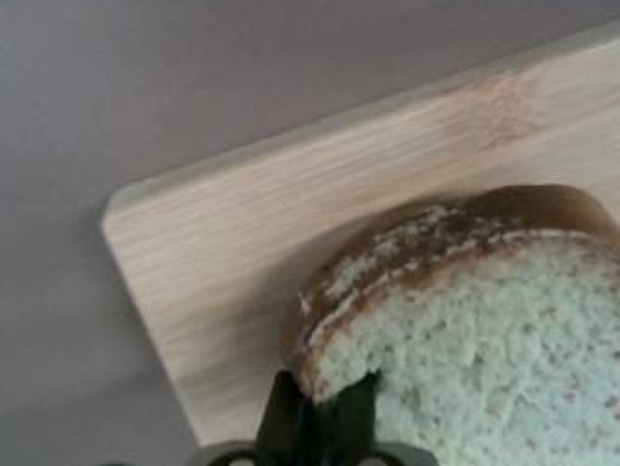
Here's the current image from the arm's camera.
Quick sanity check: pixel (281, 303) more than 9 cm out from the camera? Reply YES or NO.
YES

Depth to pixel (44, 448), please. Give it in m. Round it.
0.20

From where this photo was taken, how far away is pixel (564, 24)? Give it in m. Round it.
0.18

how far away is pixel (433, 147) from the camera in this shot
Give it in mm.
172

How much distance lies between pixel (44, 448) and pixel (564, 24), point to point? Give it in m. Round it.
0.18

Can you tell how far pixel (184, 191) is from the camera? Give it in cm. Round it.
17

